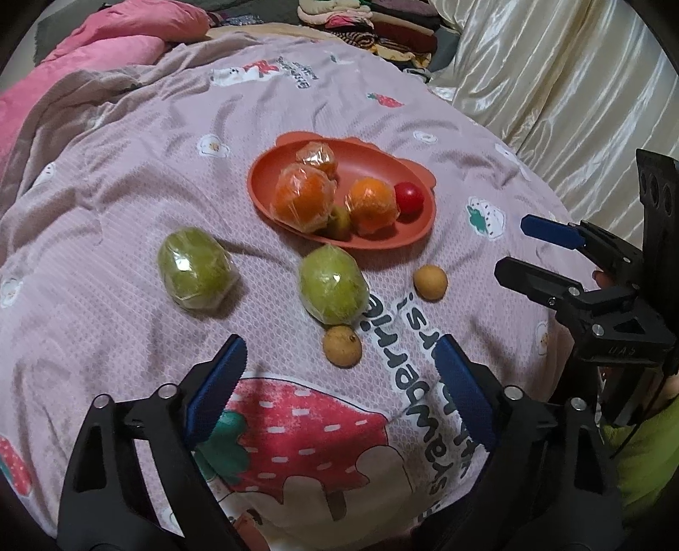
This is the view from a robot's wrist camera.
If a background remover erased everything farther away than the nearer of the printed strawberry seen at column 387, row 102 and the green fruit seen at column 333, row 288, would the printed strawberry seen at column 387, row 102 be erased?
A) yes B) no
A) yes
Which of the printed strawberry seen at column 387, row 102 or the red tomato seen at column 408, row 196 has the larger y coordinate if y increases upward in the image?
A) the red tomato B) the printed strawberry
B) the printed strawberry
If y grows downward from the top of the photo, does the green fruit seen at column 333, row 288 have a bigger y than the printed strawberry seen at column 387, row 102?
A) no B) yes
B) yes
